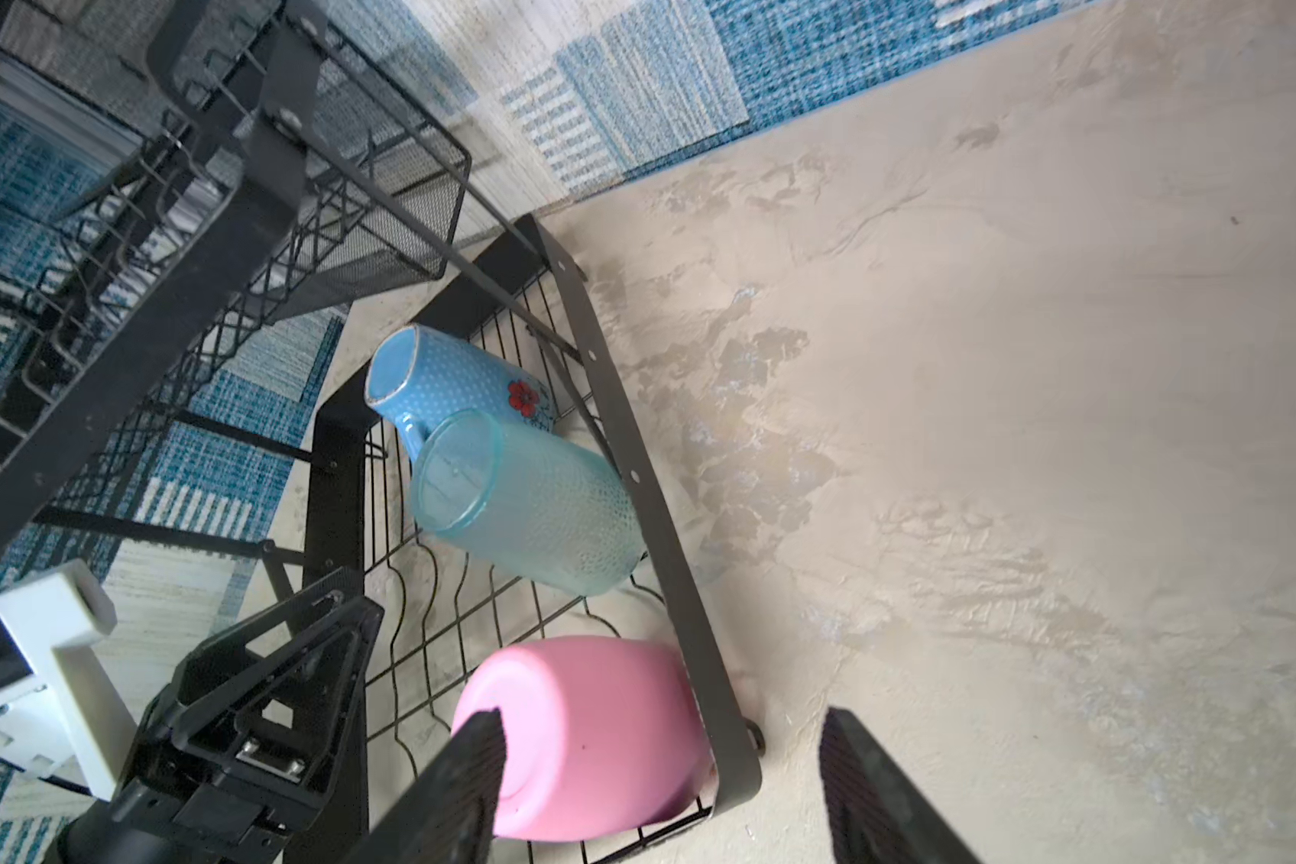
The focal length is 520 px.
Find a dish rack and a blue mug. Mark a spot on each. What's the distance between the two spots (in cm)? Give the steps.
Dish rack: pixel (293, 195), depth: about 17.9 cm
Blue mug: pixel (431, 376), depth: about 31.9 cm
Gap in the image plane: about 4.2 cm
Depth gap = 31.9 - 17.9 = 14.0 cm
Straight-line distance = sqrt(gap in the image plane^2 + depth gap^2) = sqrt(4.2^2 + 14.0^2) = 14.6 cm
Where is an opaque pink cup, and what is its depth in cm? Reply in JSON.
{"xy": [609, 762], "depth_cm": 19.4}
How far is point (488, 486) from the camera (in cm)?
23.5
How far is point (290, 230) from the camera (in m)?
0.178
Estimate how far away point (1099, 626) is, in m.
0.215
